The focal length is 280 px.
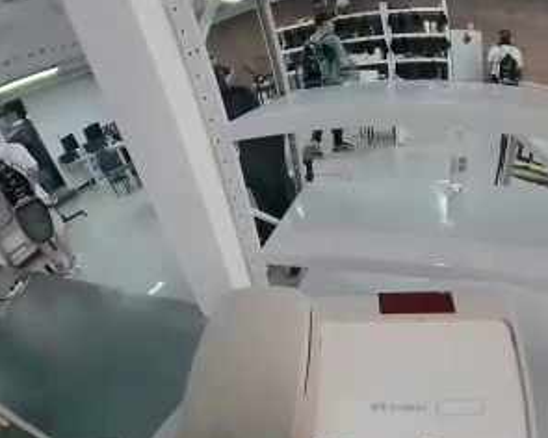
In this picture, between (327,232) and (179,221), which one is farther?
(327,232)

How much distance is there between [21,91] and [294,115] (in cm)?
551.6

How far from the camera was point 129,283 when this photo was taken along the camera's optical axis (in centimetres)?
183.9

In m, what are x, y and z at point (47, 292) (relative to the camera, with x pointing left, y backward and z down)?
(1.958, -1.902, 0.529)

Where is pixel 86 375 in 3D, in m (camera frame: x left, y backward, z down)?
(0.950, -1.067, 0.761)

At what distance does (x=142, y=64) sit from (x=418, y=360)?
0.783m

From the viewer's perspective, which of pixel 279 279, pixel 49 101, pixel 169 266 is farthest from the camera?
pixel 49 101

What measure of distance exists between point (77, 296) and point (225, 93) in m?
1.779

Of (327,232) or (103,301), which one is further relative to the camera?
(103,301)

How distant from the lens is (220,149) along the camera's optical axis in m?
0.825

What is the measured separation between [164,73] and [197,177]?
0.918 feet

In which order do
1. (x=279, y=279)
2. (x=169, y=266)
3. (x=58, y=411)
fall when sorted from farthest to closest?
(x=169, y=266) → (x=279, y=279) → (x=58, y=411)

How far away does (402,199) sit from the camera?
112.8 centimetres

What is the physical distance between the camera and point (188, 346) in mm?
1219

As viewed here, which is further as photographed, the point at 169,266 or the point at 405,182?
the point at 169,266

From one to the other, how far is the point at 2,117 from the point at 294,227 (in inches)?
212.45

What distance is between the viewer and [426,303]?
14.1 cm

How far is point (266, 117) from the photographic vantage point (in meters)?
0.757

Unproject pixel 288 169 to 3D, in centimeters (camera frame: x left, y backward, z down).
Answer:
(-7.5, -148.1, -24.6)

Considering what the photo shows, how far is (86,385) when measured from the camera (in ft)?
3.327

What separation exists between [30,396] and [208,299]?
1.192 metres

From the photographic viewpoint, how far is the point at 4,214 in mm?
2881

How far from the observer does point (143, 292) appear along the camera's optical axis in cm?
170.3
